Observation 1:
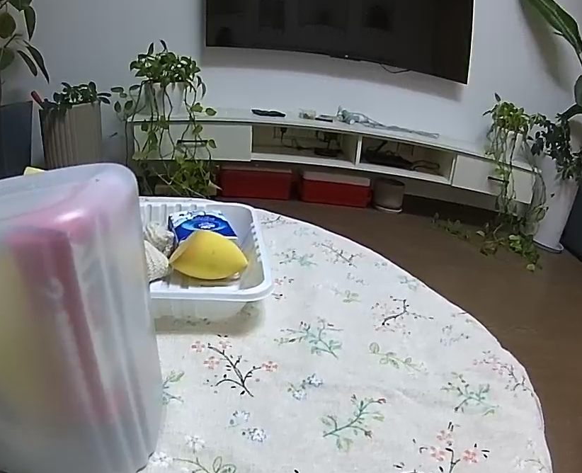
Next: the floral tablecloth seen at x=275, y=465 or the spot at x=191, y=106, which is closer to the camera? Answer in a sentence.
I'd say the floral tablecloth seen at x=275, y=465.
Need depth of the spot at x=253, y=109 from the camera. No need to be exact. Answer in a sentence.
I'd estimate 208 cm.
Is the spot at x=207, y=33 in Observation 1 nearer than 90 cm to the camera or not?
no
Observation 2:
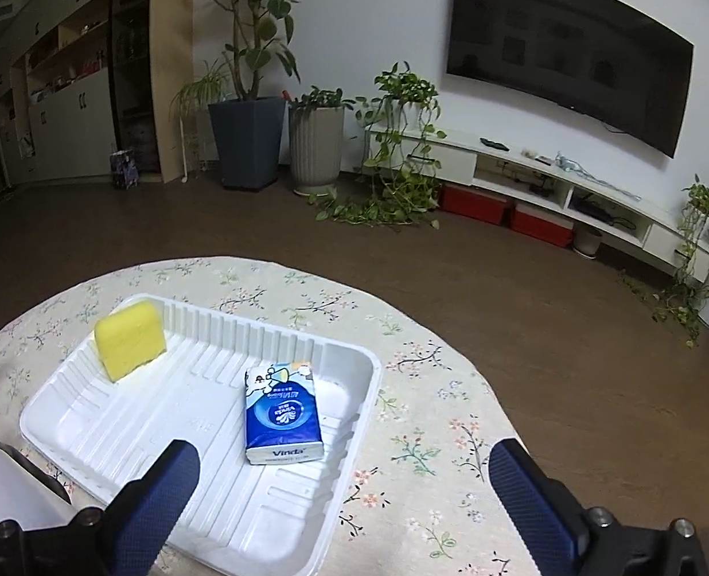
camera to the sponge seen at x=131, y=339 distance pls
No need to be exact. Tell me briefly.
About 26 cm.
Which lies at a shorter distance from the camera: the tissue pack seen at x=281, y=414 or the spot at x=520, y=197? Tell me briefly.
The tissue pack seen at x=281, y=414, I think.
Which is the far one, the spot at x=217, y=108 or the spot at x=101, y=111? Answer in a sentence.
The spot at x=101, y=111 is farther.
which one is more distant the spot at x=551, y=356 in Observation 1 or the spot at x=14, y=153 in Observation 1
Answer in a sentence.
That's the spot at x=14, y=153 in Observation 1.
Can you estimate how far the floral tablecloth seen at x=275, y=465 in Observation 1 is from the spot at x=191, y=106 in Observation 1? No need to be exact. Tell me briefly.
~179 cm
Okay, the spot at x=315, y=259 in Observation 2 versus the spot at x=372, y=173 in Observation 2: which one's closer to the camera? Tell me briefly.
The spot at x=315, y=259 in Observation 2.
